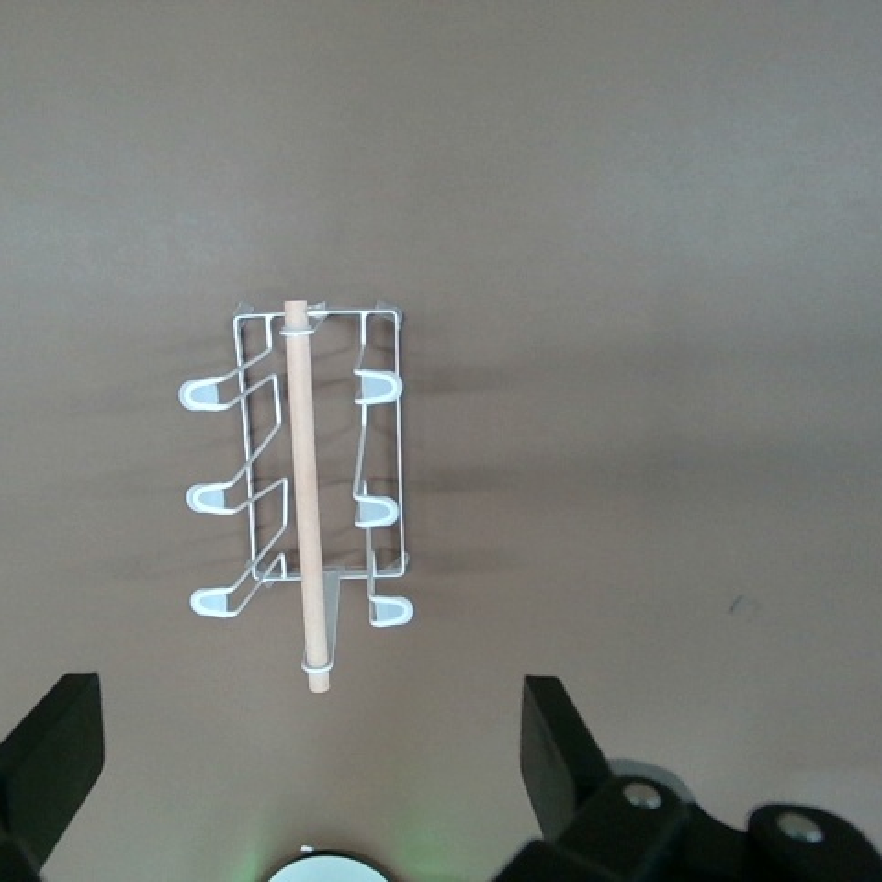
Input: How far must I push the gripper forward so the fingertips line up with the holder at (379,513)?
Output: It's 28.9 cm.
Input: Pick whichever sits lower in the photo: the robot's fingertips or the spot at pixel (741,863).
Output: The spot at pixel (741,863) is lower in the photo.
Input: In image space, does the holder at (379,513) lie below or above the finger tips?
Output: The holder at (379,513) appears above the finger tips in the image.
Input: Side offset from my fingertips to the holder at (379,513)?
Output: Looks like 2.4 cm to the right.
